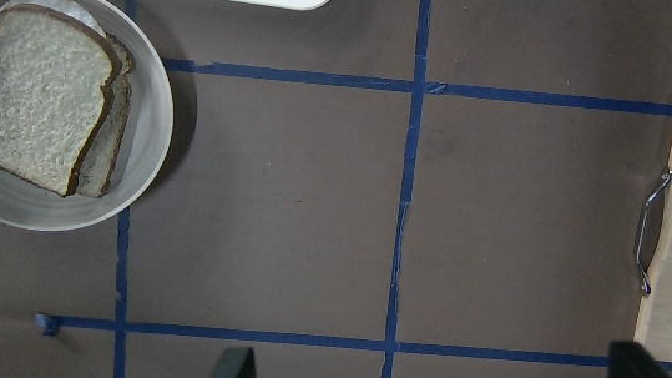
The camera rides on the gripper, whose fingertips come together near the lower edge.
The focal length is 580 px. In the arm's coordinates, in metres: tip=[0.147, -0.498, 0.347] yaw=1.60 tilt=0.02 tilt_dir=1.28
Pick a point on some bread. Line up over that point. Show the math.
Bread: at (51, 70)
Going straight down, the gripper lands at: (392, 175)
Gap right in the image: about -0.261 m
Gap up in the image: about 0.095 m
Image right, in the arm's axes = (cos(yaw), sin(yaw)) = (cos(1.60), sin(1.60)) = (-0.029, 1.000)
Image up, in the arm's axes = (-sin(yaw), cos(yaw)) = (-1.000, -0.029)
Move = gap right * image right + gap up * image up = -0.261 * (-0.029, 1.000) + 0.095 * (-1.000, -0.029) = (-0.087, -0.264) m
Target = tip + move = (0.147, -0.498) + (-0.087, -0.264) = (0.060, -0.762) m
Distance to move = sqrt((-0.087)^2 + (-0.264)^2) = 0.278 m
Lined up before moving (within 0.02 m)? 0.278 >= 0.02, so no
